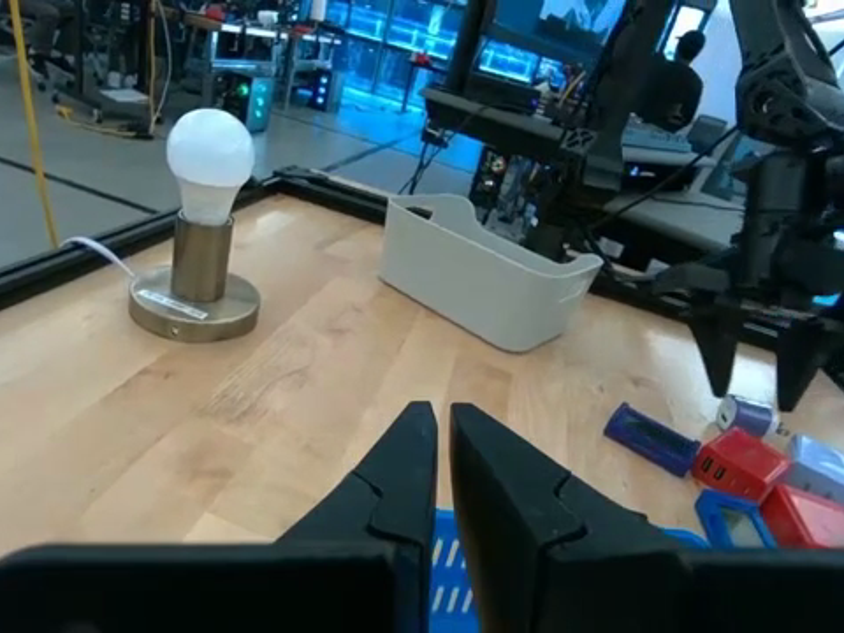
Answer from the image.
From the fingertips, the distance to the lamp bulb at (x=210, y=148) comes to 0.326 meters.
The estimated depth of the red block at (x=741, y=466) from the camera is 0.384 meters.
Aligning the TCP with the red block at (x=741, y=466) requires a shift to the right.
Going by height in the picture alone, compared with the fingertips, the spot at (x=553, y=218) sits higher.
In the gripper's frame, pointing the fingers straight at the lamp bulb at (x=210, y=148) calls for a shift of 0.129 meters left and 0.036 meters up.
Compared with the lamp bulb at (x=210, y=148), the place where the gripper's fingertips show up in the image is lower.
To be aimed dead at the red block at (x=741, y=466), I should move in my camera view down.
